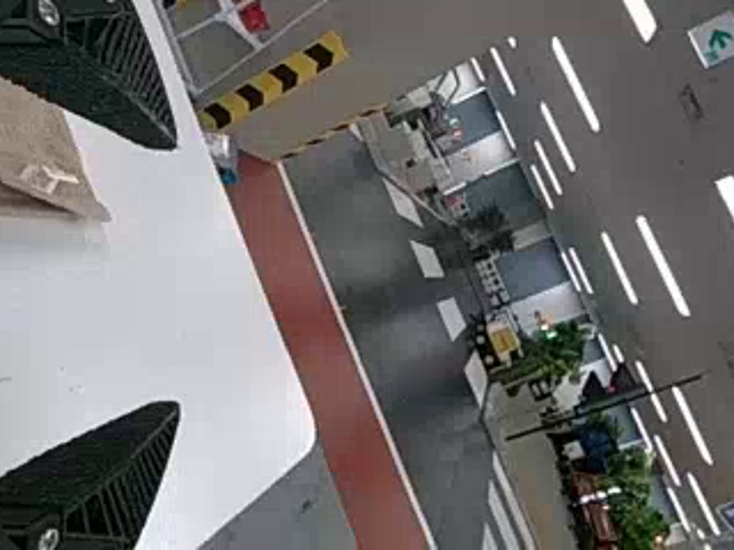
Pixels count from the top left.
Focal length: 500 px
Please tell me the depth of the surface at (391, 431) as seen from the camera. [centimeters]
318.2 centimeters
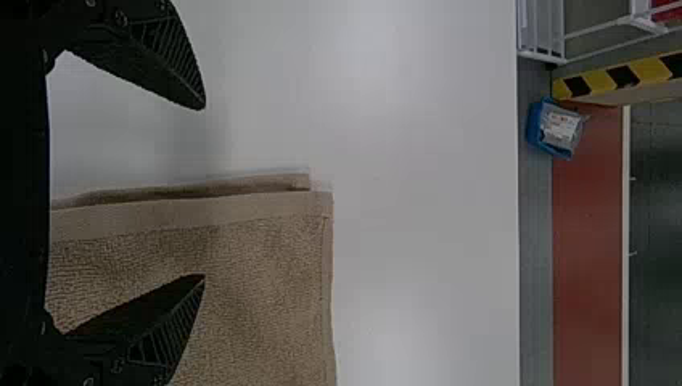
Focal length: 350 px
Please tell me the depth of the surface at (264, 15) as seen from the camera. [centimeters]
22.0 centimeters
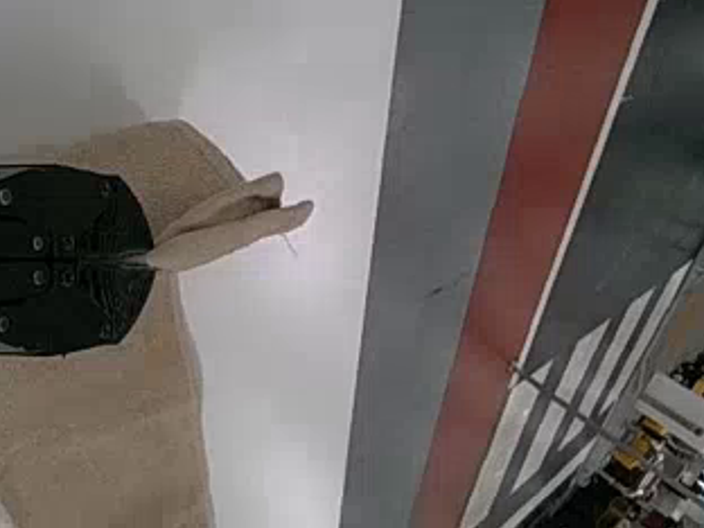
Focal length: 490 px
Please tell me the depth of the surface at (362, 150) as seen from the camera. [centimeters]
45.7 centimeters
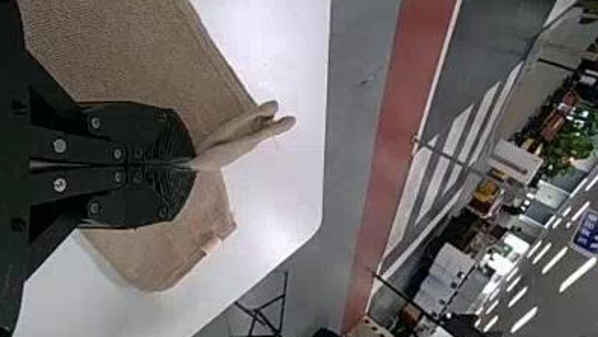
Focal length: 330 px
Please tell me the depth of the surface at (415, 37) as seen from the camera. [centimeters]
235.8 centimeters
